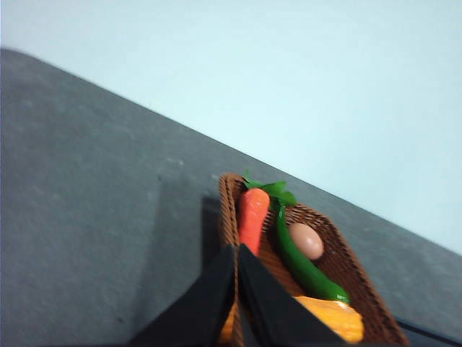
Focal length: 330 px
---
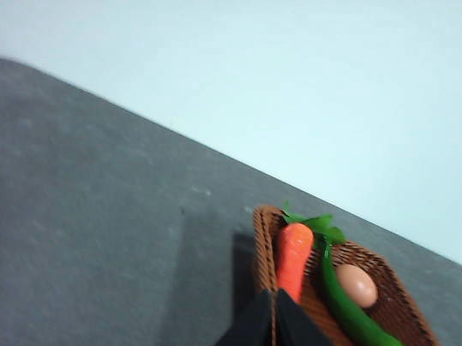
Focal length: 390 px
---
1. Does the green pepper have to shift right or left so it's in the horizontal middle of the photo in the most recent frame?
left
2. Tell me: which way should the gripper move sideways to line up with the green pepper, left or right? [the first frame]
right
